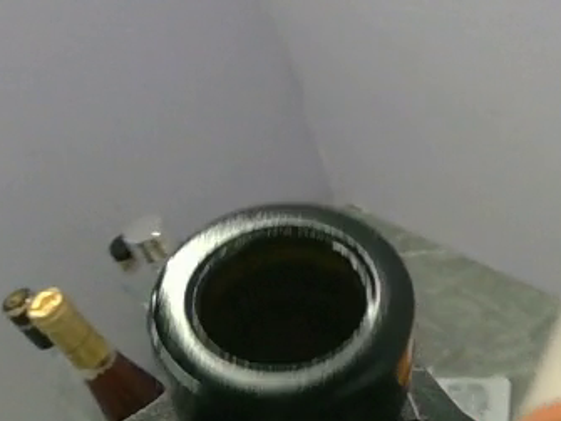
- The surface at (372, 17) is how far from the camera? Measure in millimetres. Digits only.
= 727
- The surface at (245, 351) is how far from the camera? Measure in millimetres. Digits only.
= 97
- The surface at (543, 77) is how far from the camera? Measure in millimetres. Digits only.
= 596
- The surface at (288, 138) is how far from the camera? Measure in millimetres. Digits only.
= 949
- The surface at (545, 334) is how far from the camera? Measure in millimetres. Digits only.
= 724
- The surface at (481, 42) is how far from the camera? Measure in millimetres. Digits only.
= 627
